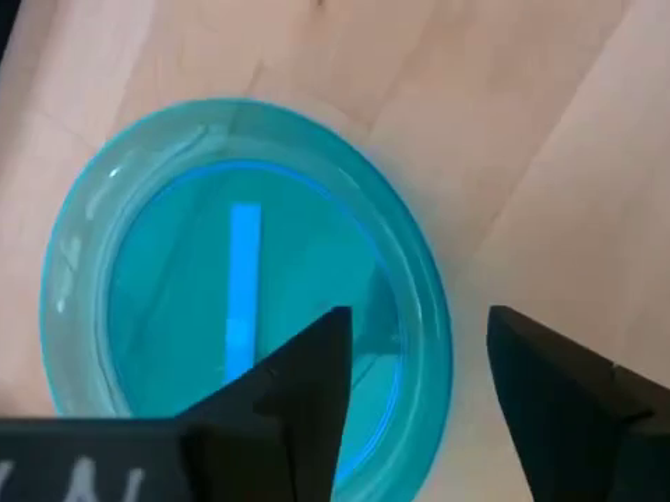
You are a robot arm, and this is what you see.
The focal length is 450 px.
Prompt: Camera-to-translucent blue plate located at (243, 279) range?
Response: The translucent blue plate located at (243, 279) sits about 15.6 centimeters away.

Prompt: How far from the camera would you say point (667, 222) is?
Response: Close to 11.1 centimeters.

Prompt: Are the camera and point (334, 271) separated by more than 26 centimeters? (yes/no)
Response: no

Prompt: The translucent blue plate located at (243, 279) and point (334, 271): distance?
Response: That's roughly 3.3 centimeters.

